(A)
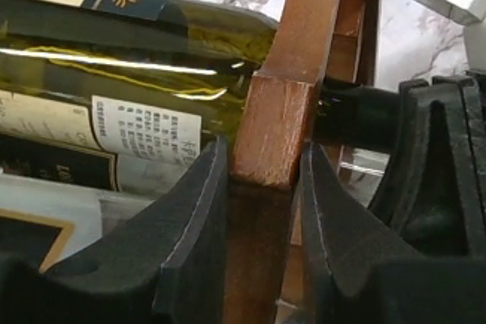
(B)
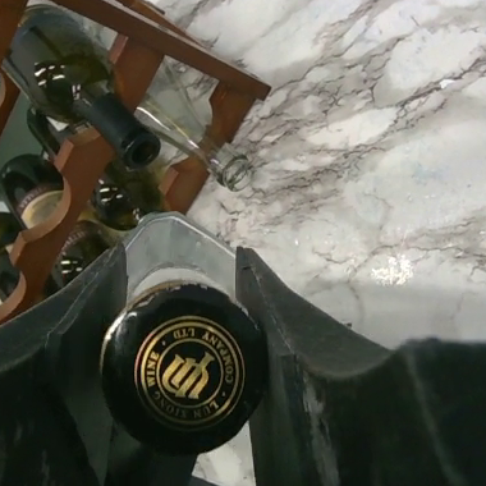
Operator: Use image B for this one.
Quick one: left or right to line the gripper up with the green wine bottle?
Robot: Left.
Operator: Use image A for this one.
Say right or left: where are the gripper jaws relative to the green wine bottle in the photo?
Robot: Right.
